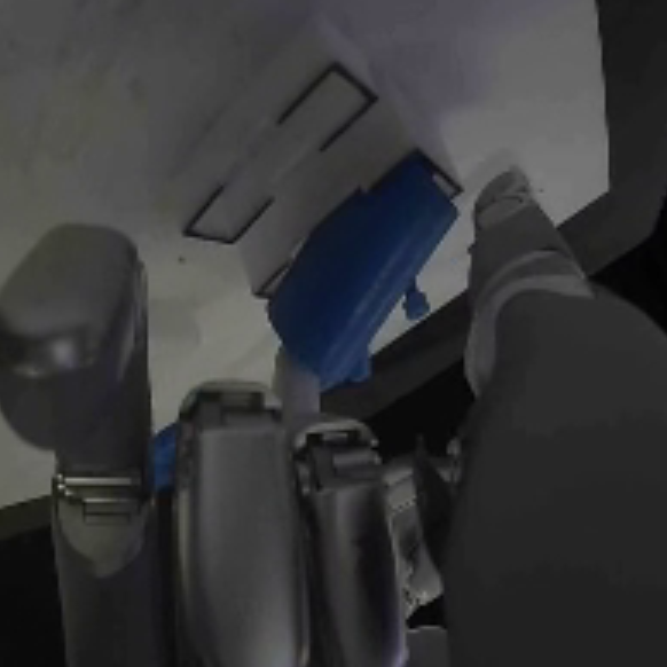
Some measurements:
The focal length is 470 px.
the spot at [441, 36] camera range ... 11.5 cm
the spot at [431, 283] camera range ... 28.5 cm
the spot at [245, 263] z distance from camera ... 14.4 cm
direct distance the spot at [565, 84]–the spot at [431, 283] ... 14.2 cm
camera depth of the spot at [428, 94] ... 13.4 cm
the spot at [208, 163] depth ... 11.4 cm
